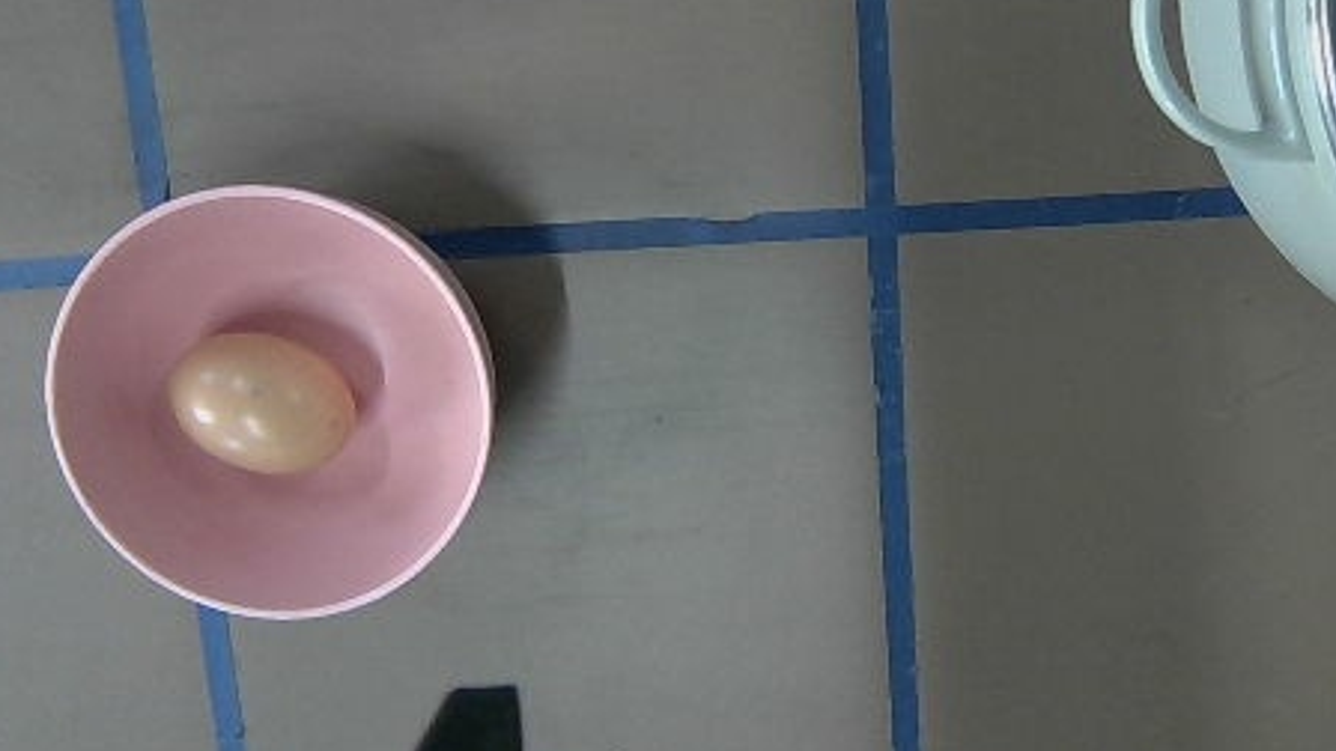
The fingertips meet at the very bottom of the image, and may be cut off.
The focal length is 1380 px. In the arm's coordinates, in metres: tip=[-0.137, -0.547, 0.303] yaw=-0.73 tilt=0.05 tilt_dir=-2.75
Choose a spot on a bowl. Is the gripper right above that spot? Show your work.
Bowl: pixel (404, 505)
Where the gripper would land: (886, 256)
Offset right in the image ≈ -0.157 m
Offset up in the image ≈ -0.078 m
Image right, in the arm's axes = (cos(yaw), sin(yaw)) = (cos(-0.73), sin(-0.73)) = (0.745, -0.667)
Image up, in the arm's axes = (-sin(yaw), cos(yaw)) = (0.667, 0.745)
Move = offset right · image right + offset up · image up = -0.157 · (0.745, -0.667) + (-0.078) · (0.667, 0.745) = (-0.169, 0.047) m
Target = tip + move = (-0.137, -0.547) + (-0.169, 0.047) = (-0.306, -0.500) m
Distance to move = √((-0.169)² + 0.047²) = 0.175 m
Lined up (within 0.02 m)? 0.175 ≥ 0.02, so no
